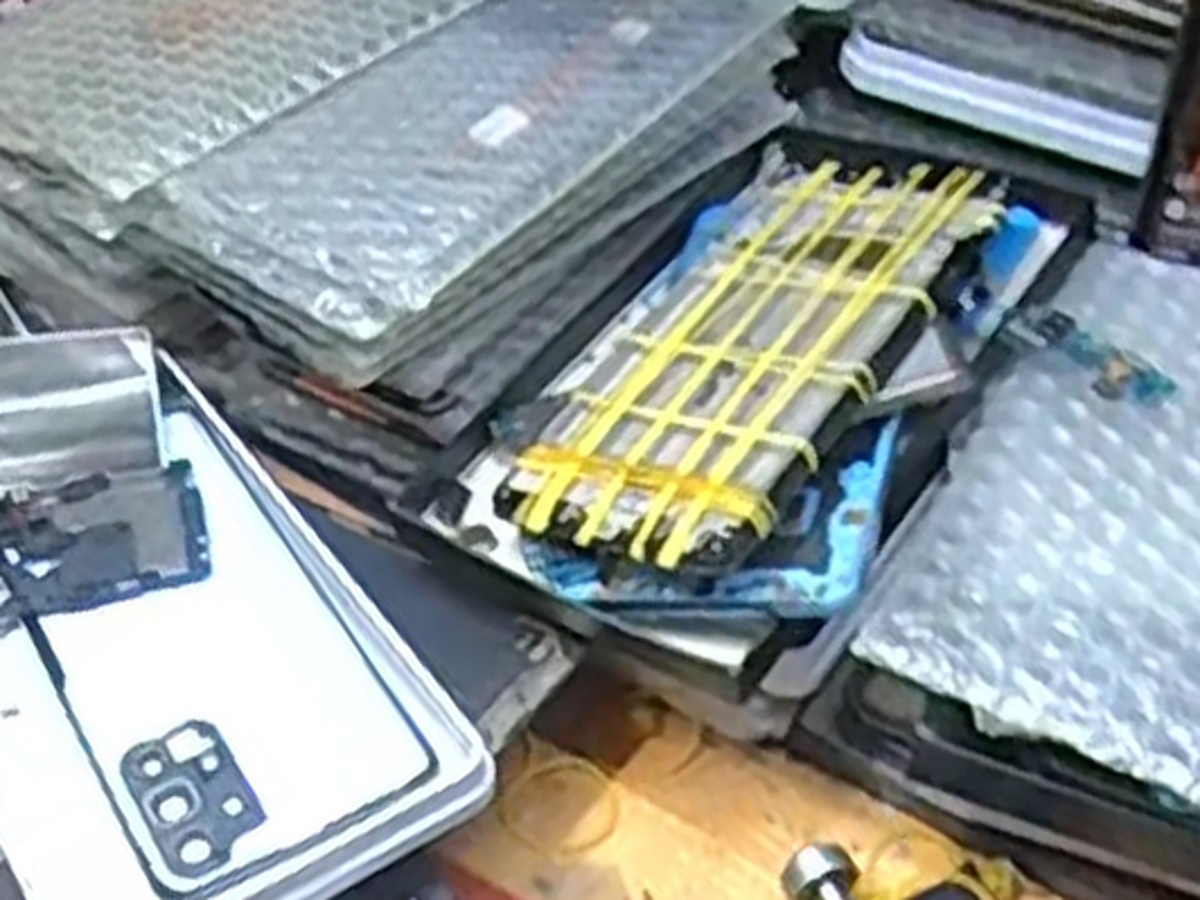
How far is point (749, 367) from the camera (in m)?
0.395
